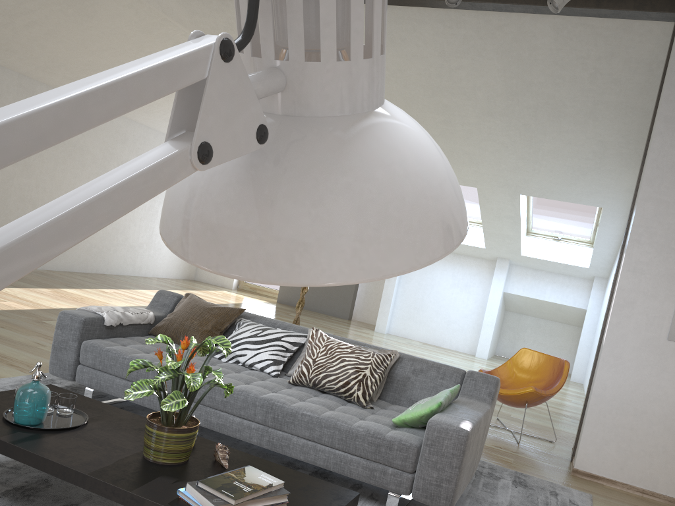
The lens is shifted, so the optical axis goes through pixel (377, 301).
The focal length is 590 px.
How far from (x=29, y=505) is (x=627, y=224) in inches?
163

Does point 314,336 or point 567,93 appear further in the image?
point 567,93

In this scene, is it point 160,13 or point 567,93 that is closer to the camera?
point 567,93

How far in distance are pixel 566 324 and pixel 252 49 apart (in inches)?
420

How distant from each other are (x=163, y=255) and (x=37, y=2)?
18.6ft

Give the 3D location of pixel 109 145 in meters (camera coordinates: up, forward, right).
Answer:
(2.65, 9.97, -4.57)

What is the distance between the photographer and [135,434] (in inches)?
92.8

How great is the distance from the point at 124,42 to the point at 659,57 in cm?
661

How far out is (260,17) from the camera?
9.4 inches

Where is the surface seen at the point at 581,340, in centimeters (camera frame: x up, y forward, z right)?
(-62, 934, 325)

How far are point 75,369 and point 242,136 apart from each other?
3.70 m

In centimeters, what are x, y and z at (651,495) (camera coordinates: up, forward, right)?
(-135, 406, 190)

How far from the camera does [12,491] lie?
2342mm

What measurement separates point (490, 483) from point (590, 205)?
4.91m

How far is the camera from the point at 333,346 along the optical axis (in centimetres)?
342

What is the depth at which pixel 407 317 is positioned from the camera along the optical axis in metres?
10.5

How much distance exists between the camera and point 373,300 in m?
11.6

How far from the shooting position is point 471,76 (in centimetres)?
598

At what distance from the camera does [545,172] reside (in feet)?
23.4

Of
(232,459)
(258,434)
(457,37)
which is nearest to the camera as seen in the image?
(232,459)

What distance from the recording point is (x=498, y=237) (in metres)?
9.11

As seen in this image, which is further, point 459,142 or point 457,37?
point 459,142

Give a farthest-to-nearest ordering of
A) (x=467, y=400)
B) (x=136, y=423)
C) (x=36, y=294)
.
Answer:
1. (x=36, y=294)
2. (x=467, y=400)
3. (x=136, y=423)
